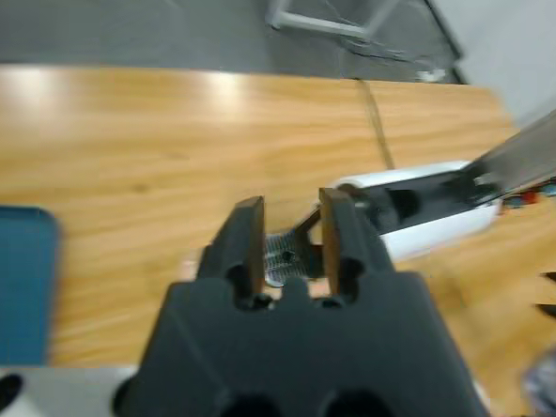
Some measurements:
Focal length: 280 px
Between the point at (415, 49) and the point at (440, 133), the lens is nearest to the point at (440, 133).
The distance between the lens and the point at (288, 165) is 515 mm.
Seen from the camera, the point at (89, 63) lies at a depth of 1271 mm.
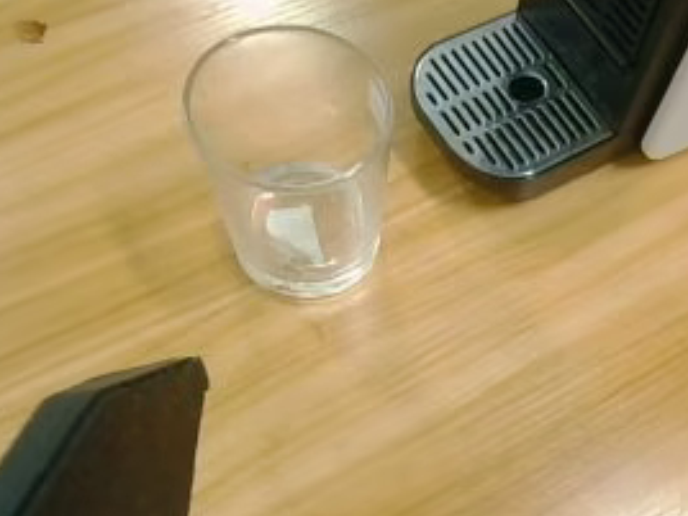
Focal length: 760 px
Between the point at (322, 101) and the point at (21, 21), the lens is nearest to the point at (322, 101).
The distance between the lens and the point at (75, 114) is 394 mm.
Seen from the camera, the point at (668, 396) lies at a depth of 319 mm.
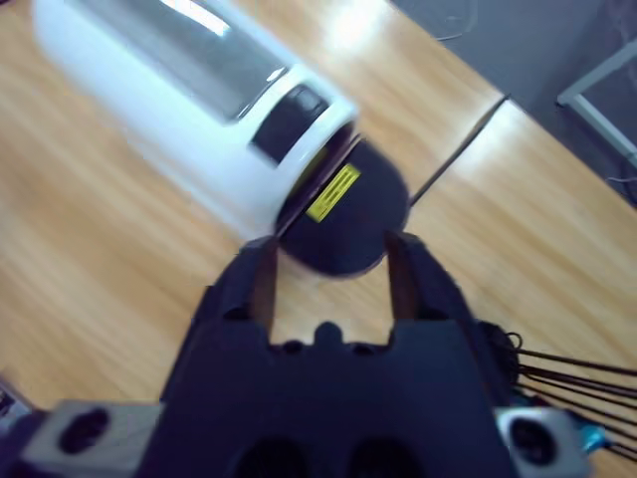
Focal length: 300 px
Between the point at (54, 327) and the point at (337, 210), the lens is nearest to the point at (337, 210).
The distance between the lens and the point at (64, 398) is 307 mm.
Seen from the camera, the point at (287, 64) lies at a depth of 166 mm.
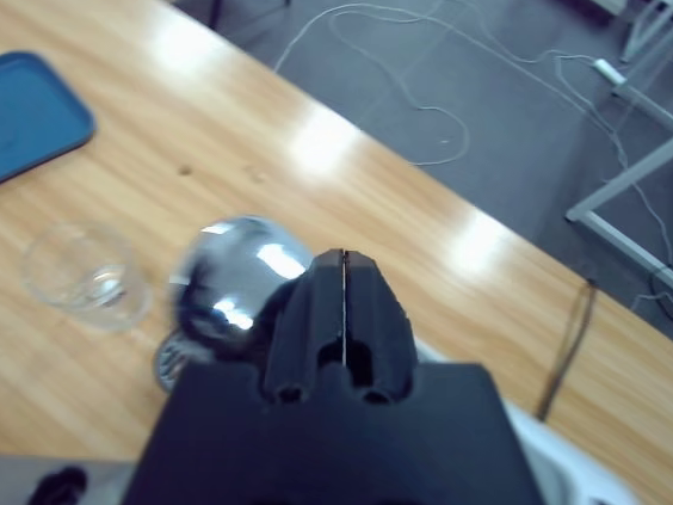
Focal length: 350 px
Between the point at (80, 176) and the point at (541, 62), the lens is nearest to the point at (80, 176).
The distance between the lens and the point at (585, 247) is 1594 mm.
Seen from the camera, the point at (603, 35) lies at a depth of 2669 mm.
